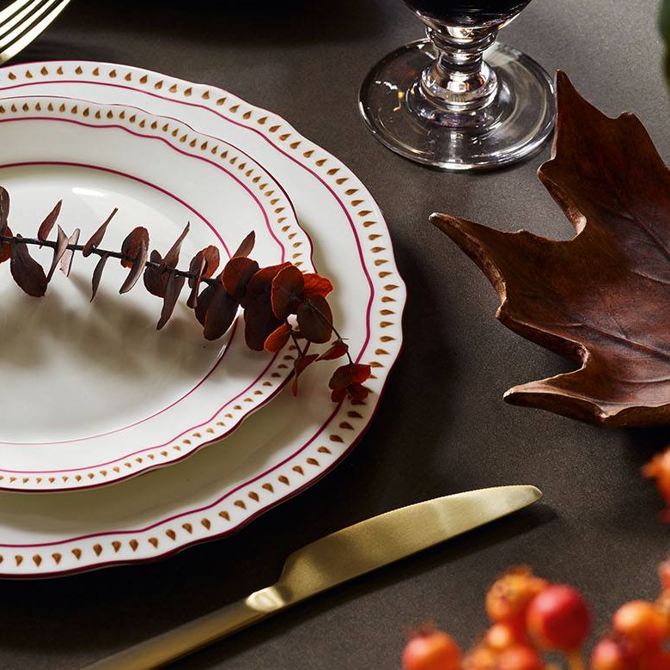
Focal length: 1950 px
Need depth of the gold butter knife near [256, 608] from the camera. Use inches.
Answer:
The depth is 26.2 inches.
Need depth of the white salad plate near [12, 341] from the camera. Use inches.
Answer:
The depth is 29.1 inches.
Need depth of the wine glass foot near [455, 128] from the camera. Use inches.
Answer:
The depth is 32.9 inches.
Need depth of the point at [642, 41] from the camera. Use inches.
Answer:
The depth is 34.3 inches.
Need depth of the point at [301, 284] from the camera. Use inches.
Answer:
The depth is 27.5 inches.
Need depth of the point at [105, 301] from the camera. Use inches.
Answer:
The depth is 29.5 inches.
